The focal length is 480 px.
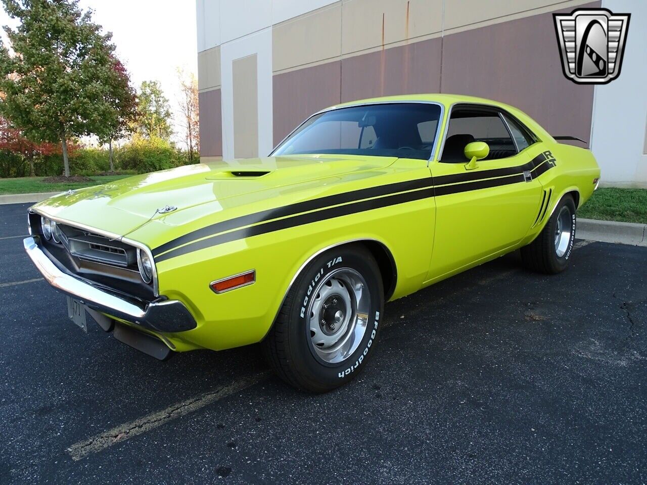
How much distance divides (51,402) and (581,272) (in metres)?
4.56

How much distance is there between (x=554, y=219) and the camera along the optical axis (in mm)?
4309

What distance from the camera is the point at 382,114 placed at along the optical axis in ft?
11.6

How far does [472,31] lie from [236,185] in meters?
9.15

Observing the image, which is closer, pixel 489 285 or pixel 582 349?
pixel 582 349

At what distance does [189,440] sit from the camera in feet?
6.86

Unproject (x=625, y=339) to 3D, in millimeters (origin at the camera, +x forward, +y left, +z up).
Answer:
(3137, -1976, -634)

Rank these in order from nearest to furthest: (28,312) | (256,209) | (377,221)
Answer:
(256,209), (377,221), (28,312)

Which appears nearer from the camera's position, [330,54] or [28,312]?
[28,312]

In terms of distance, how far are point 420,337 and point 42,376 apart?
2.29m

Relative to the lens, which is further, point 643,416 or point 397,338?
point 397,338

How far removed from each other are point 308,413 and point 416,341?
3.53ft

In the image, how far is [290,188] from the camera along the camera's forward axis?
2.36 metres

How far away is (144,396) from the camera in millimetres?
2475

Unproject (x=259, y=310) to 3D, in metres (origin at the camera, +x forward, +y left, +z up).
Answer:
(2.07, 0.28, -0.30)

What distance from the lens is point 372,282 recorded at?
259 centimetres

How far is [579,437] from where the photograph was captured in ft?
6.88

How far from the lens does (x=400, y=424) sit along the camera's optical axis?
86.7 inches

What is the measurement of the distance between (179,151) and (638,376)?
3416 centimetres

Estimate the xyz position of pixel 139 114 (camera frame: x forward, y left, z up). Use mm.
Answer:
(22844, 8795, 6093)

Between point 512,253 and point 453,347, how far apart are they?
2.85 m

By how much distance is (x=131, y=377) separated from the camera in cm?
269

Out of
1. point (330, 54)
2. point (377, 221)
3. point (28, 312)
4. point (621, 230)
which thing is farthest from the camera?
point (330, 54)
